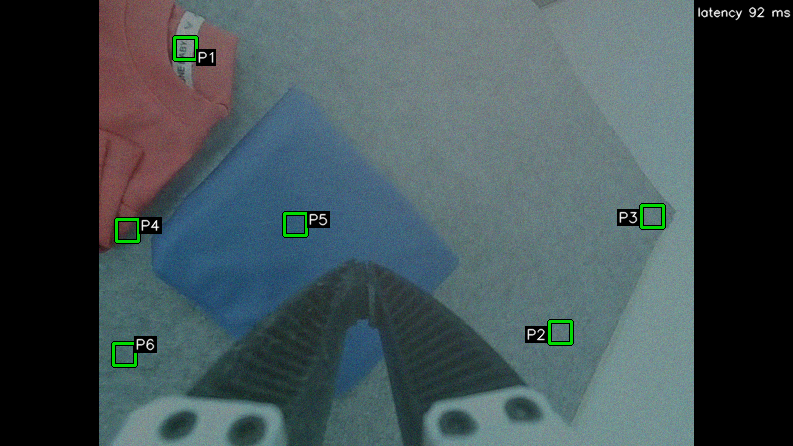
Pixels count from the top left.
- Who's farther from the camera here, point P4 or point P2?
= point P2
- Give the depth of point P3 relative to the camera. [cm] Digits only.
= 48.7
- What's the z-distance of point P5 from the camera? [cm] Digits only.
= 26.8
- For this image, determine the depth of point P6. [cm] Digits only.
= 25.6
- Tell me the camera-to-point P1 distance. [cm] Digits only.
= 23.2
